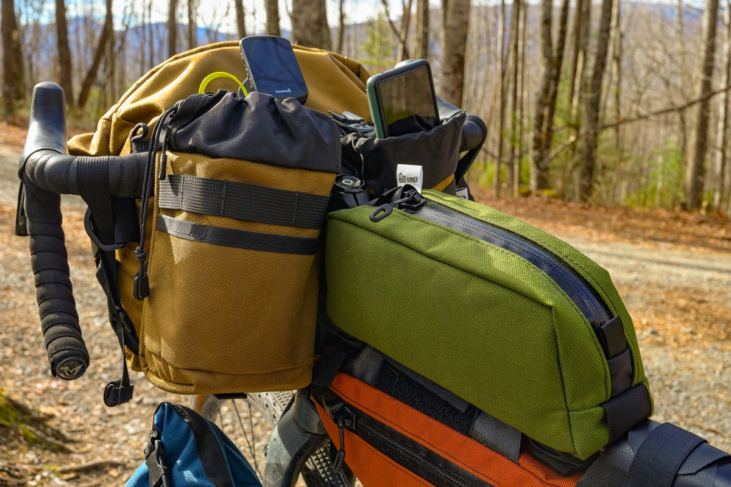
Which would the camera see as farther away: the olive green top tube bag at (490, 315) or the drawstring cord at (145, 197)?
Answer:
the drawstring cord
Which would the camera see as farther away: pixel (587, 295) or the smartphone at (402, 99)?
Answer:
the smartphone at (402, 99)
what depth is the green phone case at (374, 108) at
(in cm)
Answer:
Looks like 68.7 centimeters.
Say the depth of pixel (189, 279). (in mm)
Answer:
609 millimeters from the camera.
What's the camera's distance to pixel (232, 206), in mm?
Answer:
Somewhere near 604 millimeters.
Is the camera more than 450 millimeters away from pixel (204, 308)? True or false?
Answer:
true
